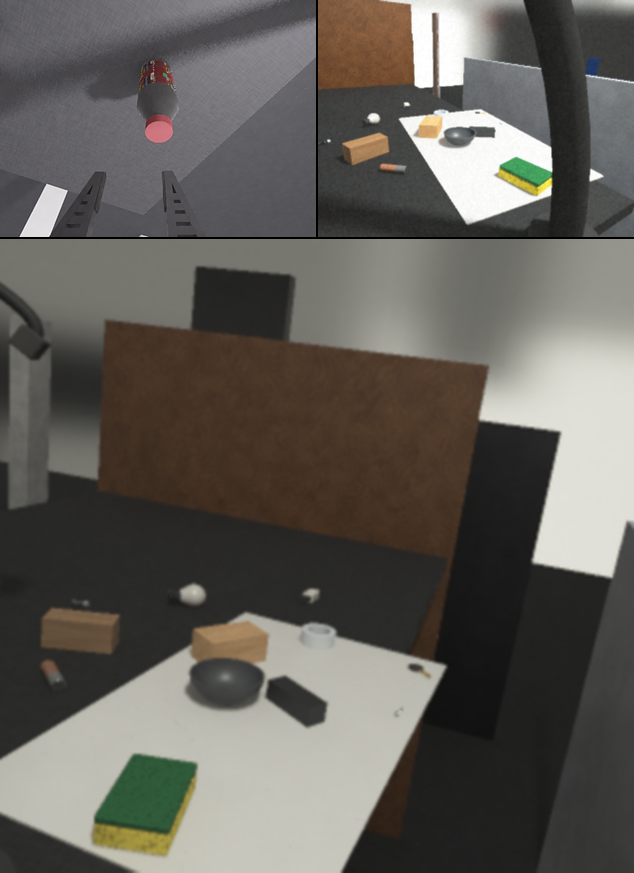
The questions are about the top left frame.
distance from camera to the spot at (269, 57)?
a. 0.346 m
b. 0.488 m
a
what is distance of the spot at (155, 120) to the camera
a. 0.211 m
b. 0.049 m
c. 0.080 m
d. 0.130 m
a
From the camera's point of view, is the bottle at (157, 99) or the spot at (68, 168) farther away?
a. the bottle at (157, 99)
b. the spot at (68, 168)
b
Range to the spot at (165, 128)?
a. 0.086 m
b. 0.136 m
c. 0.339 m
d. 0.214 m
d
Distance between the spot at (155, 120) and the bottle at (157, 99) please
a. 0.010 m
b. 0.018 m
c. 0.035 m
c
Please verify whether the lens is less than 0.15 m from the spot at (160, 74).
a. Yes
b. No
b
